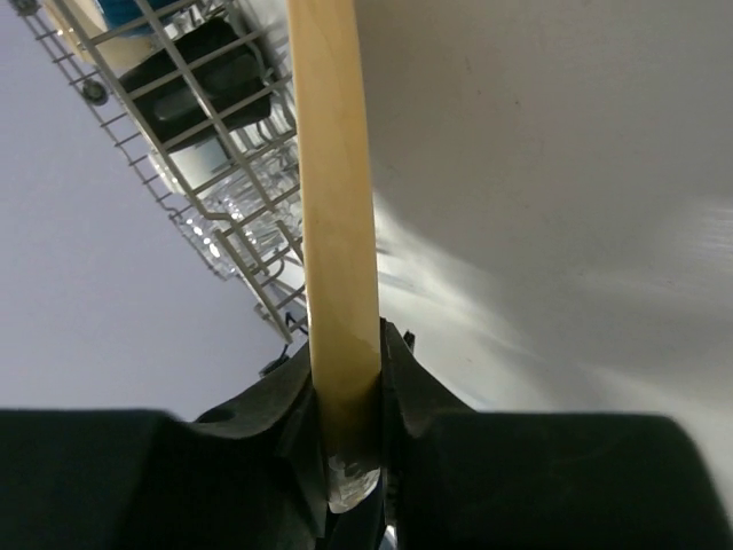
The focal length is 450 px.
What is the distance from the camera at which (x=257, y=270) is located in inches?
11.13

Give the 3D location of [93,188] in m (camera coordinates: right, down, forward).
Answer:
(-0.513, -0.153, 0.811)

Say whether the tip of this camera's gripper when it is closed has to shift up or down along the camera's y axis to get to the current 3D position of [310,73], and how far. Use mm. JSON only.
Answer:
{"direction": "up", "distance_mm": 59}

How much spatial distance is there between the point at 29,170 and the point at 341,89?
2.955ft

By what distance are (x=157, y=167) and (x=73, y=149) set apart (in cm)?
39.6

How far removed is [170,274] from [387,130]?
0.807 meters

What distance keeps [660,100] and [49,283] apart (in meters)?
0.966

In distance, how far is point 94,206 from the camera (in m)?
0.818

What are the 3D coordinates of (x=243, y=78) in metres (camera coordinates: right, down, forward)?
(-0.078, -0.115, 0.264)

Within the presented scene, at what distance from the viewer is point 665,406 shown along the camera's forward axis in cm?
17.9

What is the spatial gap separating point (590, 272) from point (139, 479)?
0.166 meters

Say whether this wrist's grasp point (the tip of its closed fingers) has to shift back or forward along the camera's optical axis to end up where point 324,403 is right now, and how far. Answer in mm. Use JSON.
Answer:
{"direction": "back", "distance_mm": 53}

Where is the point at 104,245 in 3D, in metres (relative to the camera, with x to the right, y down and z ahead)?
(-0.509, -0.051, 0.840)

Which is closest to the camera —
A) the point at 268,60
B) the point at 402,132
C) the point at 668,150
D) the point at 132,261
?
the point at 668,150

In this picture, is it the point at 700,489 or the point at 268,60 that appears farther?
the point at 268,60

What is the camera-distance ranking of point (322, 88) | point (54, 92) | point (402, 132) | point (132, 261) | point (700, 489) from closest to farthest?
point (700, 489), point (322, 88), point (402, 132), point (54, 92), point (132, 261)

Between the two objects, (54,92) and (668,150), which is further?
(54,92)

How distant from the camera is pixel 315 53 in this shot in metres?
0.091

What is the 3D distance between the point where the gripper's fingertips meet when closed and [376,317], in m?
0.054

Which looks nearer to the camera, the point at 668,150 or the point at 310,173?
the point at 310,173

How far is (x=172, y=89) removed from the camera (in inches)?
10.06

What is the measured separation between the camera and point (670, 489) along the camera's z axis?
0.097 ft

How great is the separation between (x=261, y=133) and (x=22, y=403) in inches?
31.75

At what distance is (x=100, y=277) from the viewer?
33.39 inches

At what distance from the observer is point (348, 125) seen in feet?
0.300

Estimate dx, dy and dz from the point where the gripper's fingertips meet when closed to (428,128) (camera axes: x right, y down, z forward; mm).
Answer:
(29, -81, 47)

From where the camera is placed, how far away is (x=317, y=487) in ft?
0.327
